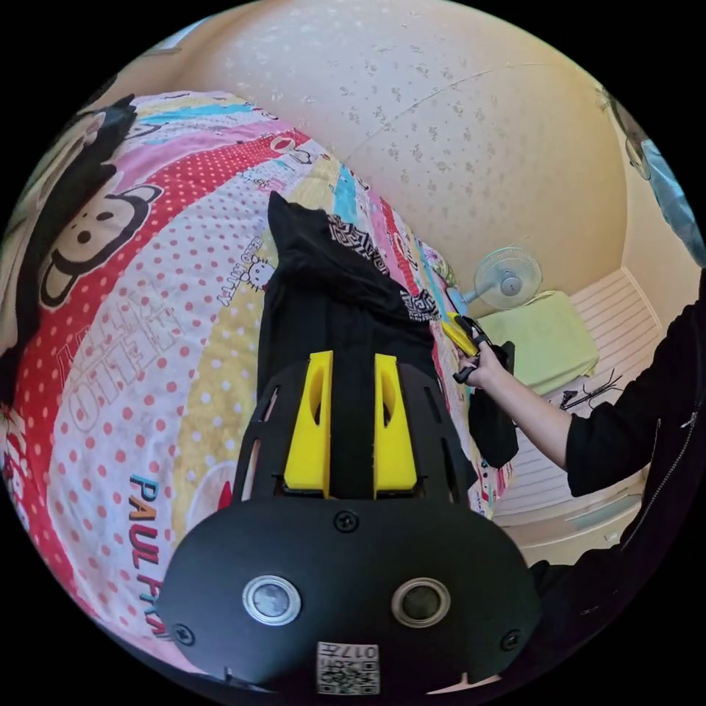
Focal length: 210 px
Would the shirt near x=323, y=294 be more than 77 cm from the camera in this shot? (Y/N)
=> N
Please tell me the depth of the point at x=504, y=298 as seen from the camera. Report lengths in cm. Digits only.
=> 121.7
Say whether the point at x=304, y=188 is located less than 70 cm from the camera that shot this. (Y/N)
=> Y
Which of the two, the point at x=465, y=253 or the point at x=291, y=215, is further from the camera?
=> point at x=465, y=253
